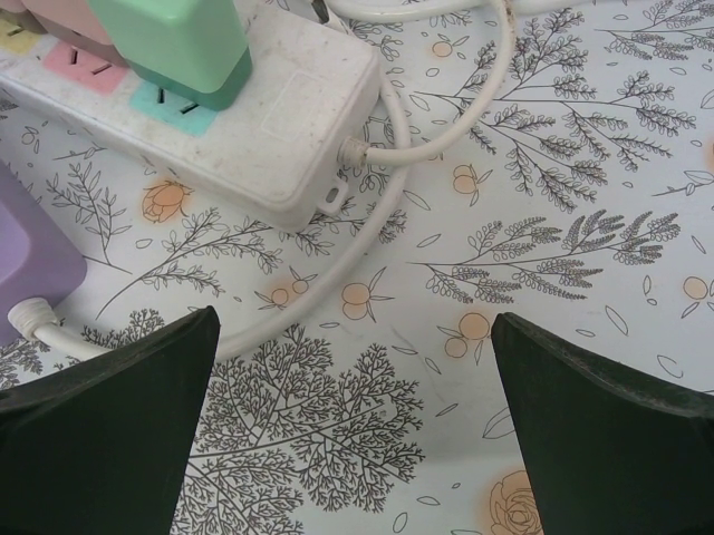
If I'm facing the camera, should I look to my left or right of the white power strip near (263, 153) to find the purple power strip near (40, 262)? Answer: right
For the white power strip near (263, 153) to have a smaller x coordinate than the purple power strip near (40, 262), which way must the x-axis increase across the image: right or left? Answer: left
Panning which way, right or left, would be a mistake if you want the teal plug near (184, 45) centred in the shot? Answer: right
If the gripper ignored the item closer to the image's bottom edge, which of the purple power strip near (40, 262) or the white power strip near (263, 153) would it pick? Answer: the white power strip
